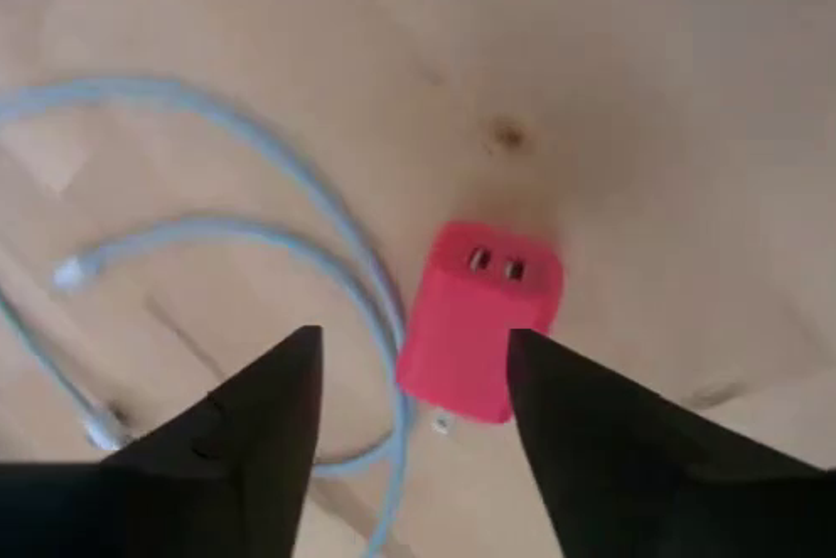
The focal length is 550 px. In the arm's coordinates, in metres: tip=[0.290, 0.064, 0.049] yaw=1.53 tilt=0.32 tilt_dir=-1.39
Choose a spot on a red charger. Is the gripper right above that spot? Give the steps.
Red charger: pixel (491, 289)
Going straight down, the gripper lands at: (449, 293)
Offset right in the image ≈ 0.010 m
Offset up in the image ≈ 0.002 m
Image right, in the arm's axes = (cos(yaw), sin(yaw)) = (cos(1.53), sin(1.53)) = (0.041, 0.999)
Image up, in the arm's axes = (-sin(yaw), cos(yaw)) = (-0.999, 0.041)
Move = offset right · image right + offset up · image up = 0.010 · (0.041, 0.999) + 0.002 · (-0.999, 0.041) = (-0.002, 0.010) m
New position = tip + move = (0.290, 0.064) + (-0.002, 0.010) = (0.288, 0.074) m
Distance to move = √((-0.002)² + 0.010²) = 0.010 m
Lined up (within 0.02 m)? 0.010 < 0.02, so yes
